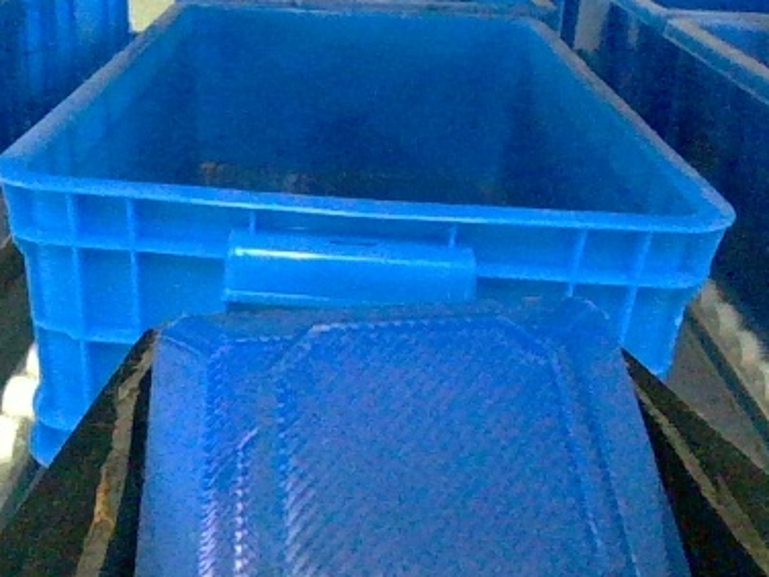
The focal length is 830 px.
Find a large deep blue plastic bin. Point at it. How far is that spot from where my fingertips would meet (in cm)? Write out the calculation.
Where the fingertips would meet: pixel (364, 357), depth ≈ 10.0 cm
Large deep blue plastic bin: pixel (393, 471), depth ≈ 6.5 cm
Forward = object depth - fingertip depth = 6.5 - 10.0 = -3.5 cm
Right of the fingertips ≈ -0.1 cm
Down from the fingertips ≈ 0.1 cm
Distance = √(forward² + right² + down²) = √((-3.5)² + (-0.1)² + 0.1²) = 3.5 cm
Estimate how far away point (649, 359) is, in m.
0.37
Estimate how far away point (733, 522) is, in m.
0.06
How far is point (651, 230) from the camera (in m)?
0.33
